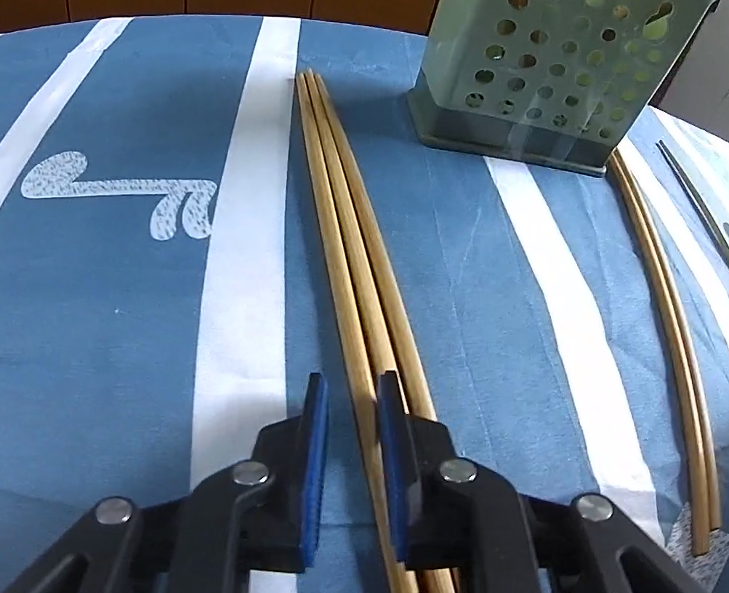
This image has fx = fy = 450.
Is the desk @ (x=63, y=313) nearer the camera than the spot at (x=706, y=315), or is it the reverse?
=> the desk @ (x=63, y=313)
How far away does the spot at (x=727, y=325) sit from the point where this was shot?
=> 19.9 cm
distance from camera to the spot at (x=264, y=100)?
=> 22.0 cm
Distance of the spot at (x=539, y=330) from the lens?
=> 16.7 cm
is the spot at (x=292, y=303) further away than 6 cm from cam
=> yep
